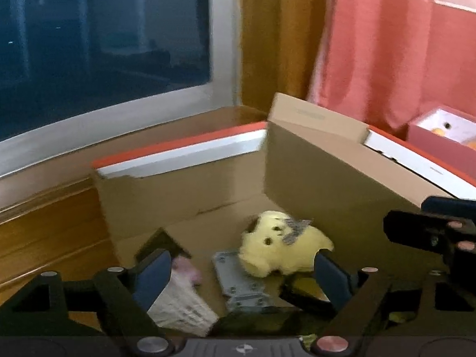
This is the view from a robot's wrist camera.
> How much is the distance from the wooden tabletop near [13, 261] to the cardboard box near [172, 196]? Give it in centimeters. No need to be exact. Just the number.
23
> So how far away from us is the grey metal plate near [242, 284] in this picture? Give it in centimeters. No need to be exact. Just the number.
31
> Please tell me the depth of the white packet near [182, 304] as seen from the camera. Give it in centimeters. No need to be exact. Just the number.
25
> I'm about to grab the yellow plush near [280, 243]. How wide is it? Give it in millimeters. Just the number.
83
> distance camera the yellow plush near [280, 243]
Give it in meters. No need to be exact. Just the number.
0.32
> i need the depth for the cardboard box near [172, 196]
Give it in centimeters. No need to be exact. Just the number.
39
